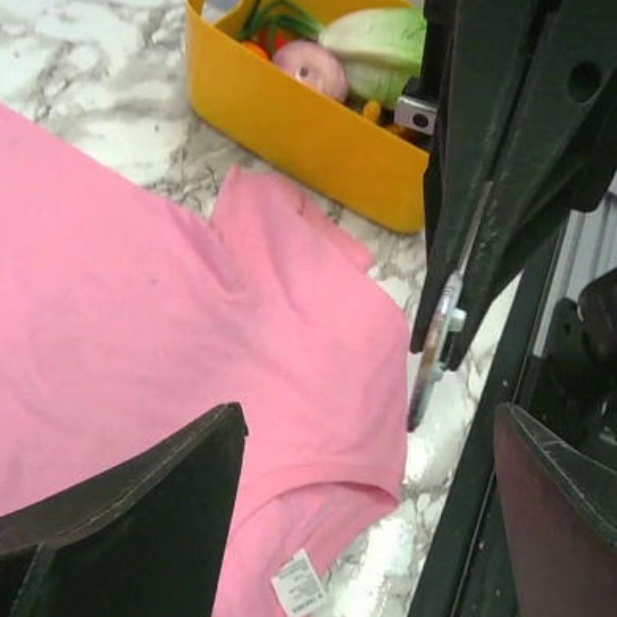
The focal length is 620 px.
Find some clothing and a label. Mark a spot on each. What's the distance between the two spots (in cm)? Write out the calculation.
Clothing: pixel (68, 314), depth ≈ 46.7 cm
Label: pixel (298, 586), depth ≈ 42.2 cm
Gap in the image plane ≈ 26.0 cm
Depth gap = 46.7 − 42.2 = 4.5 cm
Total distance = √(gap in the image plane² + depth gap²) = √(26.0² + 4.5²) = 26.4 cm
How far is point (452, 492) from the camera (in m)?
0.508
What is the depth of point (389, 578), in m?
0.454
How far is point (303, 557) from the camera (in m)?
0.434
